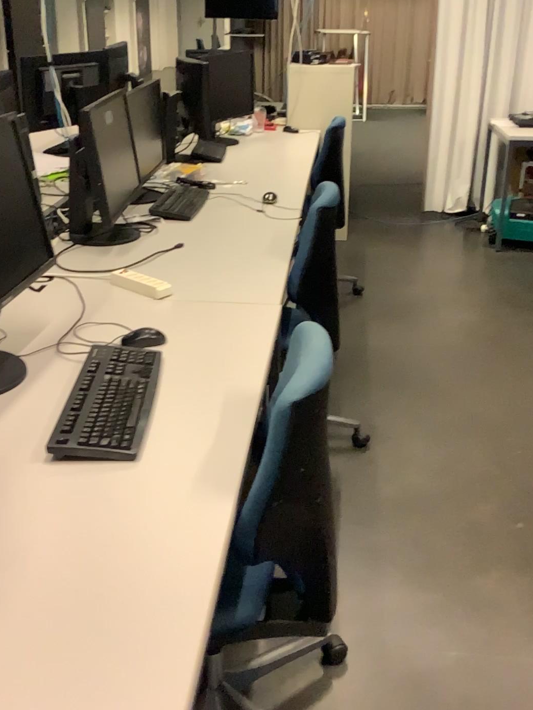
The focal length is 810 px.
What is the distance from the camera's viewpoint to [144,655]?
1.04 m

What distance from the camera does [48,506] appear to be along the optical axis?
133cm

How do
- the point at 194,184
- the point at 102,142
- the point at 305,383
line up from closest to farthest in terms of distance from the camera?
1. the point at 305,383
2. the point at 102,142
3. the point at 194,184

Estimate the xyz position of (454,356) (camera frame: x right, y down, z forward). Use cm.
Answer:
(84, 1, 365)

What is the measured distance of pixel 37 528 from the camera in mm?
1271

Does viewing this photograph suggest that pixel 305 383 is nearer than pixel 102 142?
Yes

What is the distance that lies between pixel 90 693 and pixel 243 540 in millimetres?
366

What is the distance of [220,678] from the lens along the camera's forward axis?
1808mm

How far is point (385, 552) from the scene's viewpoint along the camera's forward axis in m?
2.40

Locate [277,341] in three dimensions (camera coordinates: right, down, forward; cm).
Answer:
(3, -3, 199)

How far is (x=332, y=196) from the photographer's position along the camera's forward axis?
102 inches

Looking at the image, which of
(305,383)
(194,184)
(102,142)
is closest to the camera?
(305,383)

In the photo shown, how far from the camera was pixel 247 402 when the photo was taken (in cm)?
167

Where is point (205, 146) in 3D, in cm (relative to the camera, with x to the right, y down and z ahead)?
(-30, -103, 396)

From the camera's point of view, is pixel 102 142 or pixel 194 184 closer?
pixel 102 142

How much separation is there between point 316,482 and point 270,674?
27.9 inches

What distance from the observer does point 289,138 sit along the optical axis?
15.1 ft

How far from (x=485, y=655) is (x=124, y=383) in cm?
112

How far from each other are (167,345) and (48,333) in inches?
11.8

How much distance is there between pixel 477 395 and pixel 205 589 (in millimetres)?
2360

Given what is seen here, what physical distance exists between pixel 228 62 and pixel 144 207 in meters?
1.94

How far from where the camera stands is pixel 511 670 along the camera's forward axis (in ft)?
6.52
